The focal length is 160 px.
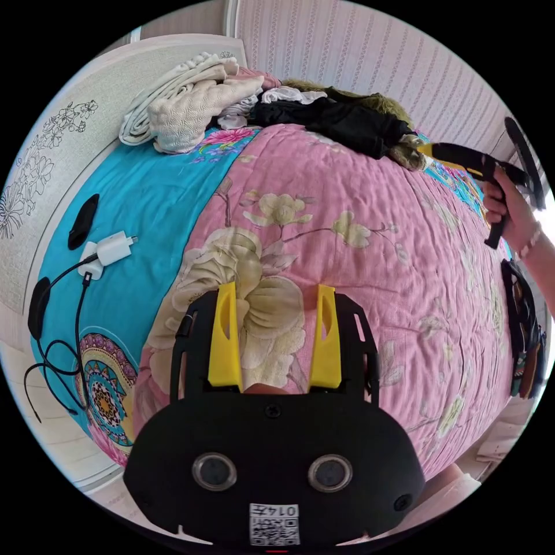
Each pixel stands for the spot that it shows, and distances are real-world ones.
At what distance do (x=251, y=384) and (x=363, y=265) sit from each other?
0.172 meters

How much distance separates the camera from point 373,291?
0.542 ft

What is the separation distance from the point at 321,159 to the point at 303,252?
0.685 feet

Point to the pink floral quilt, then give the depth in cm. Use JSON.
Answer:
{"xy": [358, 272], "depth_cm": 17.5}

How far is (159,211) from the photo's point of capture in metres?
0.192

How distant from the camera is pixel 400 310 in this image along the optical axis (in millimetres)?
159

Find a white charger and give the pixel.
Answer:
[113,248]

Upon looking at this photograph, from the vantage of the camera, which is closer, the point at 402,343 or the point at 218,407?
the point at 218,407

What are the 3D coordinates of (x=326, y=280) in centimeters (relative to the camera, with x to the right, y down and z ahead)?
(5.2, -0.3, 17.2)

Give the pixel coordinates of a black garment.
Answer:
(341, 121)

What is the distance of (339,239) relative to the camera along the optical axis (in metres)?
0.187

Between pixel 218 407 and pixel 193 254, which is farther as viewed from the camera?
pixel 193 254

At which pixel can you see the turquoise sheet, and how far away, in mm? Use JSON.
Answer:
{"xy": [151, 191], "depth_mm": 203}

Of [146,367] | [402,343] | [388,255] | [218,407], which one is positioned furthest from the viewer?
[388,255]

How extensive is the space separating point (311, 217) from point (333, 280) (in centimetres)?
8.4

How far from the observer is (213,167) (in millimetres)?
227

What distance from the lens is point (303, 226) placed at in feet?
0.619

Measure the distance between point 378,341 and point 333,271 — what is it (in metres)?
0.092

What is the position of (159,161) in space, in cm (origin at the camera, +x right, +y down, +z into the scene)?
(-26.6, -27.0, 24.0)

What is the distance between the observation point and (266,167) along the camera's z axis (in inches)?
8.84

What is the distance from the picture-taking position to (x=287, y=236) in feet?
0.603

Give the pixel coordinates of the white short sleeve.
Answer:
[286, 94]
